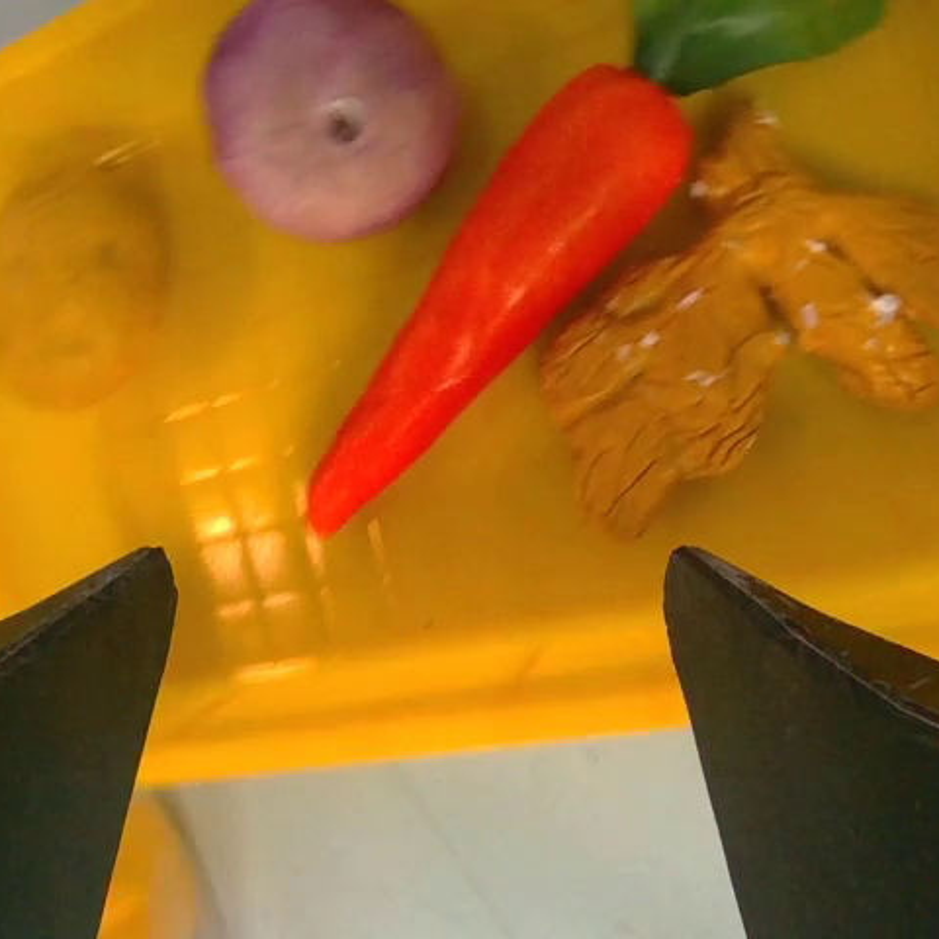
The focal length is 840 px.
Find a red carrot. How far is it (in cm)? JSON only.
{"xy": [589, 175], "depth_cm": 23.1}
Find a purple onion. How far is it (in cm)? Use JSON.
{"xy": [331, 87], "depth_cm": 23.2}
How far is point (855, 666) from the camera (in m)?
0.092
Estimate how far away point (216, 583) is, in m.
0.334
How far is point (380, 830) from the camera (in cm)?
31.7
